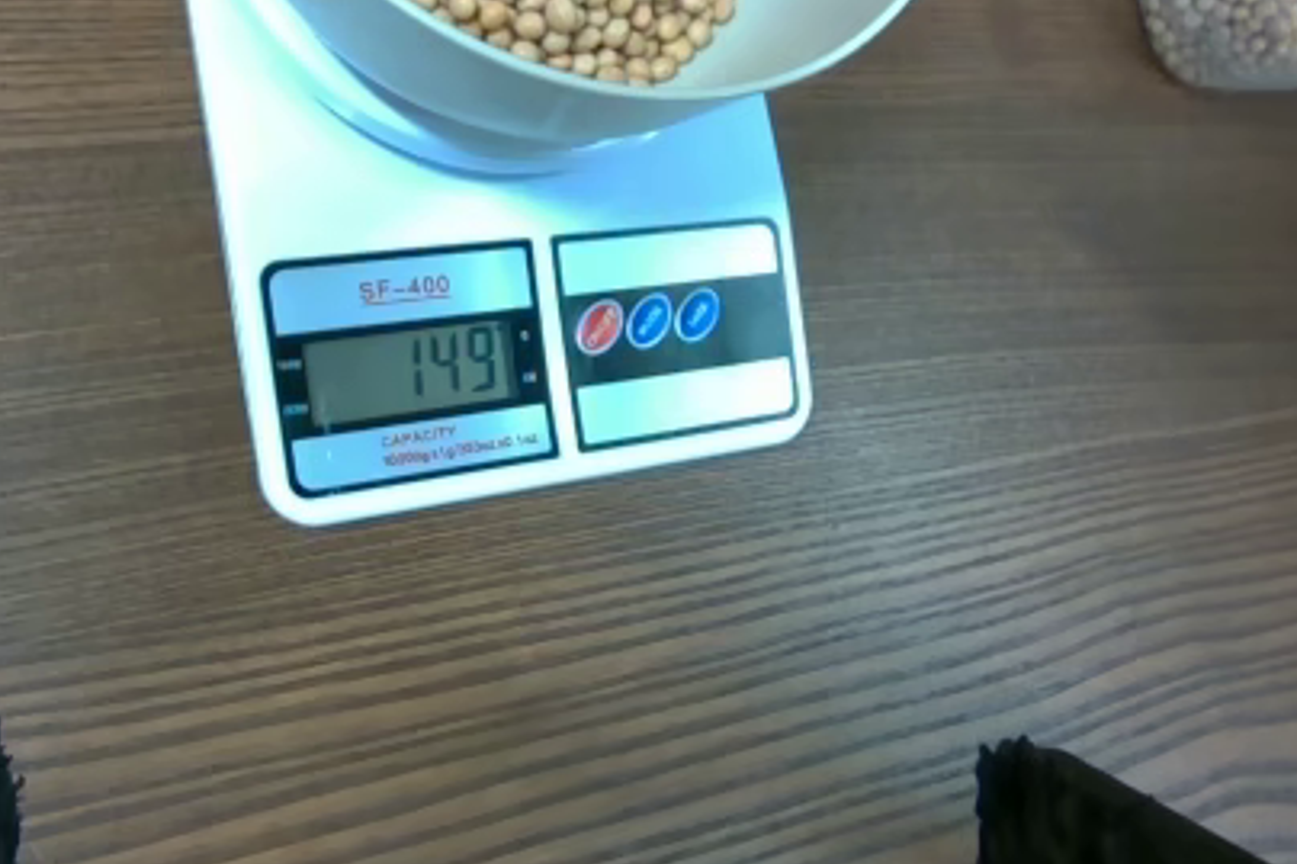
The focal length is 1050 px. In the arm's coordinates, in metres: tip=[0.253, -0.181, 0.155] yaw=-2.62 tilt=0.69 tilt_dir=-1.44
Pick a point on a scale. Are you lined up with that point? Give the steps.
Scale: at (524, 329)
Going straight down, the gripper lands at: (309, 673)
Offset right in the image ≈ 0.048 m
Offset up in the image ≈ 0.085 m
Image right, in the arm's axes = (cos(yaw), sin(yaw)) = (cos(-2.62), sin(-2.62)) = (-0.867, -0.498)
Image up, in the arm's axes = (-sin(yaw), cos(yaw)) = (0.498, -0.867)
Move = offset right * image right + offset up * image up = 0.048 * (-0.867, -0.498) + 0.085 * (0.498, -0.867) = (0.001, -0.098) m
Goal = tip + move = (0.253, -0.181) + (0.001, -0.098) = (0.254, -0.279) m
Length of the move = sqrt(0.001^2 + (-0.098)^2) = 0.098 m
Lined up (within 0.02 m)? 0.098 >= 0.02, so no
